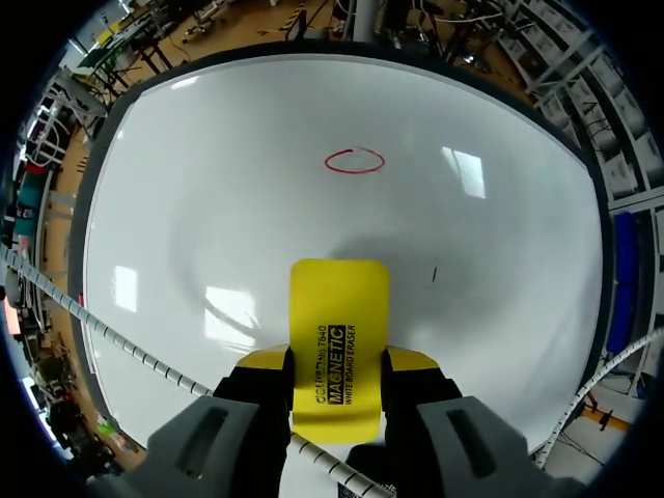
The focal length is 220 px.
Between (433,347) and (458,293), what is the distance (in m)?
0.050

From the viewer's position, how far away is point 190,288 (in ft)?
0.516

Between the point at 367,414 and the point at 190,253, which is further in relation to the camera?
the point at 190,253

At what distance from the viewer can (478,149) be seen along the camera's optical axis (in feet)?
0.567

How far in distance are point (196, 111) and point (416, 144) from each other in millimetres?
239

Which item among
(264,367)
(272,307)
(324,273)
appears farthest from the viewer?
(272,307)

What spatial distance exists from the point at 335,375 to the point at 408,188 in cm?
14.7

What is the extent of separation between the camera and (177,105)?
0.170 meters

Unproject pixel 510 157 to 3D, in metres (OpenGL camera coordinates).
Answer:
(0.200, 0.112, -0.174)

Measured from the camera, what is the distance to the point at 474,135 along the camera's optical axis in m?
0.174

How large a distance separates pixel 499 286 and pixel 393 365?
155 mm

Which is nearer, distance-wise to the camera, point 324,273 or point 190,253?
point 324,273

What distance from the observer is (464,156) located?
6.75 inches

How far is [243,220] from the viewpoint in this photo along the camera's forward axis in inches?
6.39

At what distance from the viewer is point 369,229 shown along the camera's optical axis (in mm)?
164

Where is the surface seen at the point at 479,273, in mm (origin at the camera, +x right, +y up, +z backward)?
(126, -17, -164)

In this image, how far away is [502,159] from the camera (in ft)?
0.568

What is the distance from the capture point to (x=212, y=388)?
151 mm

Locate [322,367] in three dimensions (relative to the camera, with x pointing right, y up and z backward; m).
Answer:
(-0.007, -0.052, -0.090)

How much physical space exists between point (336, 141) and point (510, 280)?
0.688ft

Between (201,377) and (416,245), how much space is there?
0.225 metres

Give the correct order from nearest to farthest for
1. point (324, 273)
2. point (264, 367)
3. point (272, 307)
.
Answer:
point (264, 367) → point (324, 273) → point (272, 307)

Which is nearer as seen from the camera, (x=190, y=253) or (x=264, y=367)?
(x=264, y=367)
